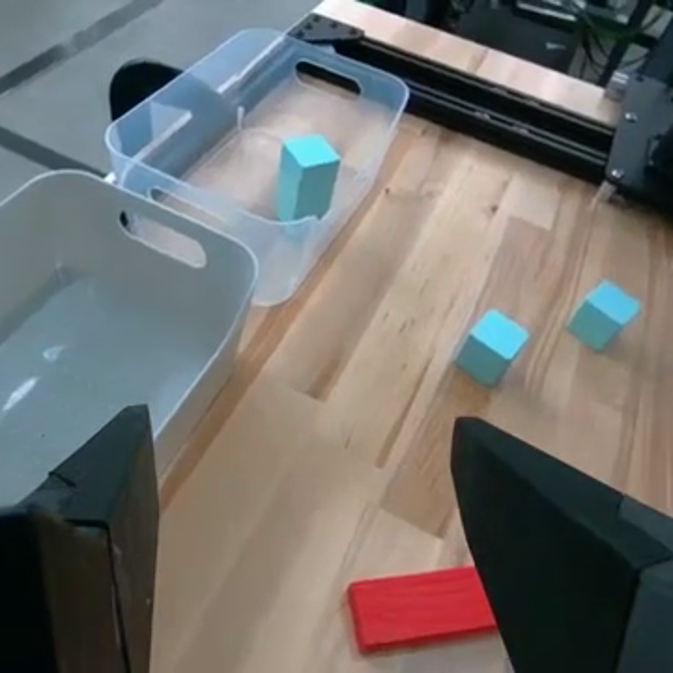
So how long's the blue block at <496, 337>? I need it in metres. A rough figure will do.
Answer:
about 0.04 meters
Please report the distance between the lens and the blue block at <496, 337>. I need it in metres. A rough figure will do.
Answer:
about 0.36 meters
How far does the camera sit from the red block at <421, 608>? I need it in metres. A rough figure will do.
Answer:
about 0.28 meters
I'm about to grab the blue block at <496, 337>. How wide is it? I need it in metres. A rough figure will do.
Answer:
about 0.03 meters
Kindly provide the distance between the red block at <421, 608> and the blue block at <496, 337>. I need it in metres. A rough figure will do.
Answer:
about 0.16 meters
